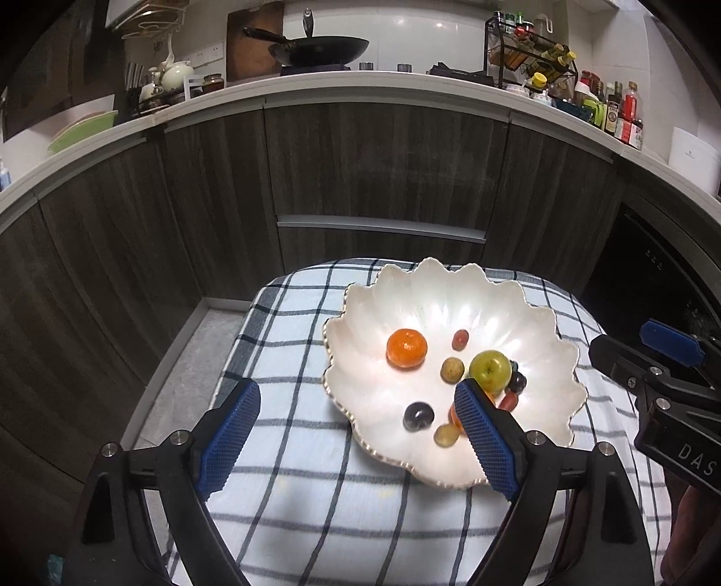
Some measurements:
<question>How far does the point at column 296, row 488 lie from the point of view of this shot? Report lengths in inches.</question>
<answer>8.1 in</answer>
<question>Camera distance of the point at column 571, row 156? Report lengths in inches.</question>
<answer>18.4 in</answer>
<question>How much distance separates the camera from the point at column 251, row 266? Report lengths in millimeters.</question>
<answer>868 mm</answer>
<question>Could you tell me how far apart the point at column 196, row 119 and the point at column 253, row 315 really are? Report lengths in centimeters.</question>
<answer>62.1 cm</answer>
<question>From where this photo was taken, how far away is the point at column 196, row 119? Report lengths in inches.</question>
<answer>20.7 in</answer>
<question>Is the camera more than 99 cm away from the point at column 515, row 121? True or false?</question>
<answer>false</answer>
